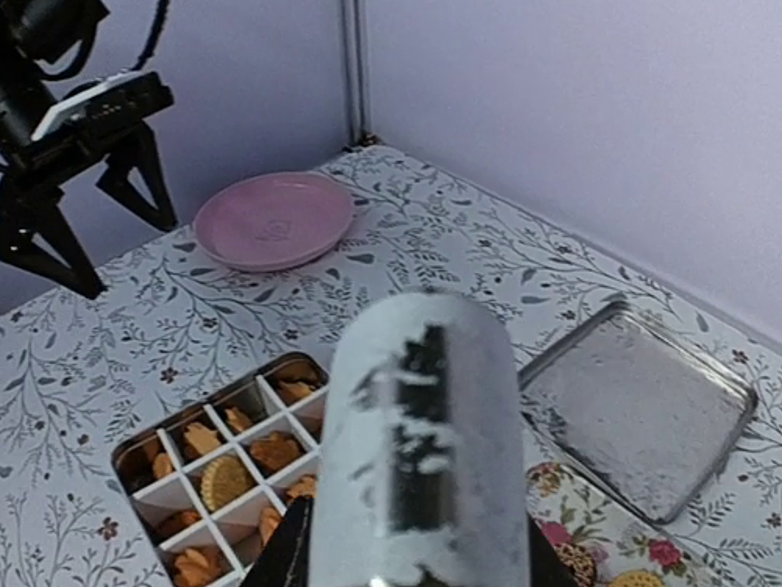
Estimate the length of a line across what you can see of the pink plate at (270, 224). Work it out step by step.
Real size ≈ 19.3 cm
Edges: (197, 237), (351, 206)
Size in pixels = √((351 − 197)² + (237 − 206)²) = 157 px
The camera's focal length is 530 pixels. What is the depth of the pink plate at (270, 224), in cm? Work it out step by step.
Distance = focal length × real size ÷ size in pixels = 530 × 19.3 ÷ 157 = 65.2 cm
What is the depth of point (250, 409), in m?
0.41
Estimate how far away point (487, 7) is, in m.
0.59
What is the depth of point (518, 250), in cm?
60.3
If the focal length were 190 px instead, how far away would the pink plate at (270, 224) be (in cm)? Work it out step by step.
Distance = focal length × real size ÷ size in pixels = 190 × 19.3 ÷ 157 = 23.4 cm
